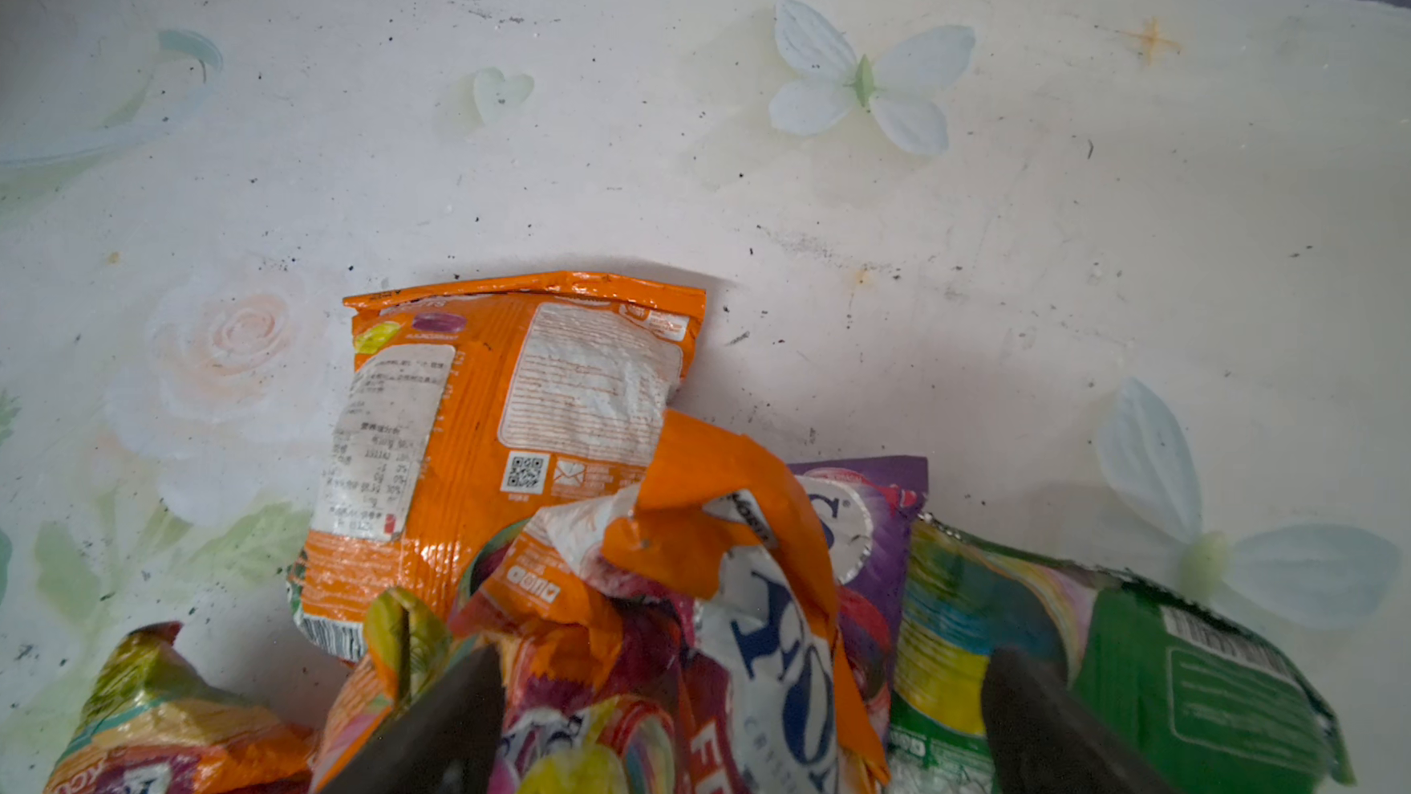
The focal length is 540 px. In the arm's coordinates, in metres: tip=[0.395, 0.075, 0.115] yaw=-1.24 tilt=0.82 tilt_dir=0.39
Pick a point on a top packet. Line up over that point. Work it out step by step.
Top packet: pixel (720, 495)
Where the gripper would land: (739, 672)
Offset right in the image ≈ -0.003 m
Offset up in the image ≈ 0.029 m
Image right, in the arm's axes = (cos(yaw), sin(yaw)) = (cos(-1.24), sin(-1.24)) = (0.325, -0.946)
Image up, in the arm's axes = (-sin(yaw), cos(yaw)) = (0.946, 0.325)
Move = offset right × image right + offset up × image up = -0.003 × (0.325, -0.946) + 0.029 × (0.946, 0.325) = (0.026, 0.012) m
Target = tip + move = (0.395, 0.075) + (0.026, 0.012) = (0.421, 0.087) m
Distance to move = √(0.026² + 0.012²) = 0.029 m
Already lined up (within 0.02 m)? 0.029 ≥ 0.02, so no
